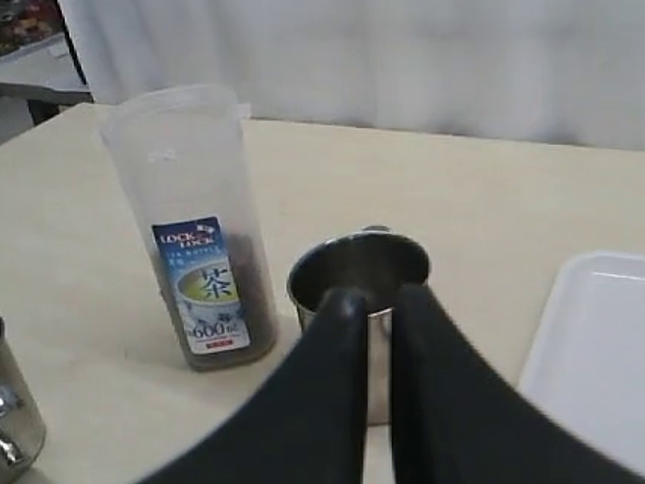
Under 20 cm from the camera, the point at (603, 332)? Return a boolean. False
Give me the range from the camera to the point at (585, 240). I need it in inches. 22.5 in
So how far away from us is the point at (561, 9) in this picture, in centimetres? 63.1 cm
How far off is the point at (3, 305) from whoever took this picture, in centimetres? 60.9 cm
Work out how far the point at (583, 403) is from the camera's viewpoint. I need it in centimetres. 43.2 cm
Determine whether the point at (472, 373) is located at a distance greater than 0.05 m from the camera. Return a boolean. True
